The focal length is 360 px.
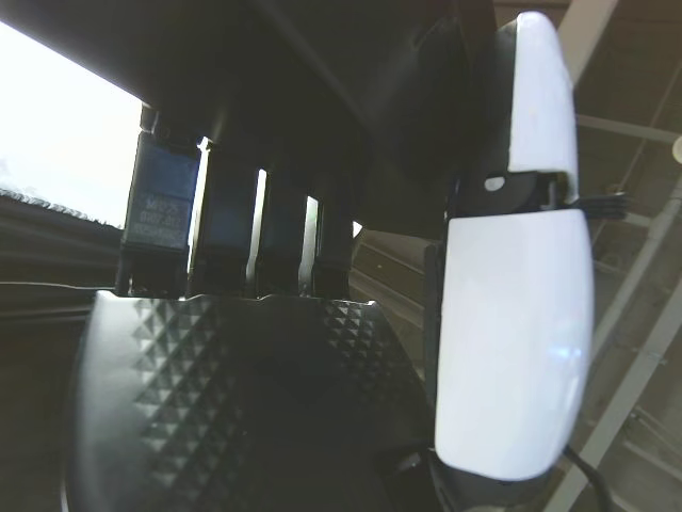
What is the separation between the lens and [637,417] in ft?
6.39

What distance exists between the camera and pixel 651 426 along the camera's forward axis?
75.13 inches

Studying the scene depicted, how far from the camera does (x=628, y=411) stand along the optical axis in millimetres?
1935
